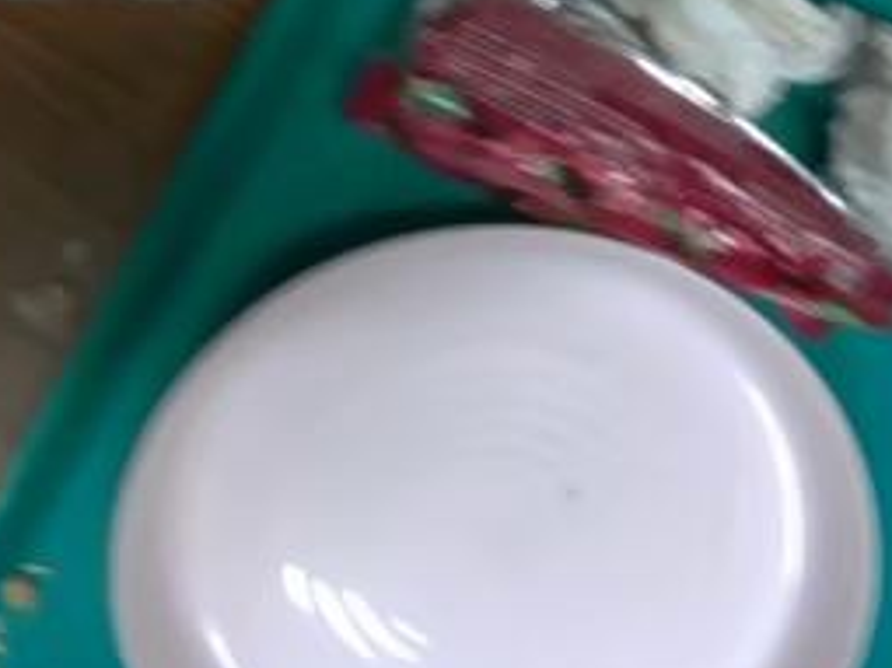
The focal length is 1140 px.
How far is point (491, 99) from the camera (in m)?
0.242
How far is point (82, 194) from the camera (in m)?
0.277
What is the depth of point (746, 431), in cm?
28.4
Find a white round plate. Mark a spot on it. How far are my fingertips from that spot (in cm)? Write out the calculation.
Where the fingertips would meet: at (391, 628), depth: about 9.5 cm
White round plate: at (494, 536), depth: about 29.4 cm
Ahead = object depth - fingertip depth = 29.4 - 9.5 = 19.9 cm
Right of the fingertips: about 2.5 cm
Down from the fingertips: about 4.6 cm
Straight-line distance = sqrt(ahead^2 + right^2 + down^2) = sqrt(19.9^2 + 2.5^2 + 4.6^2) = 20.6 cm
